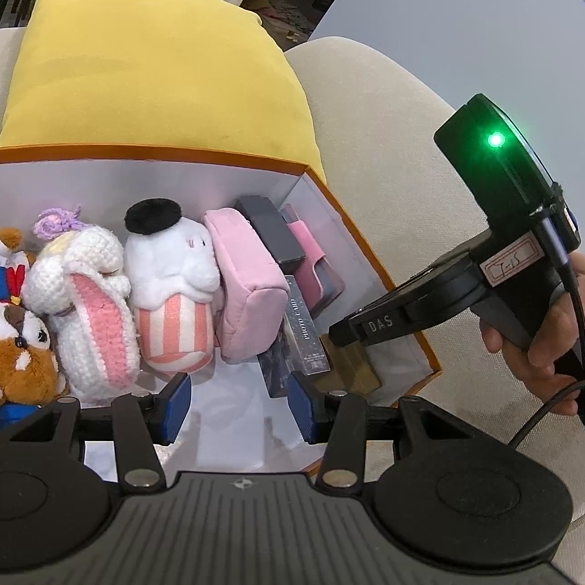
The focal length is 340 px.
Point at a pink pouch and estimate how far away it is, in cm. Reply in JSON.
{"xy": [253, 282], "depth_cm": 22.2}
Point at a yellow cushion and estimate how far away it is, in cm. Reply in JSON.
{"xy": [181, 72], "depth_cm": 30.0}
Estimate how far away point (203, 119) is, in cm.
32.4
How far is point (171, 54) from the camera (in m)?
0.291
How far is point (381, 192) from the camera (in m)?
0.421
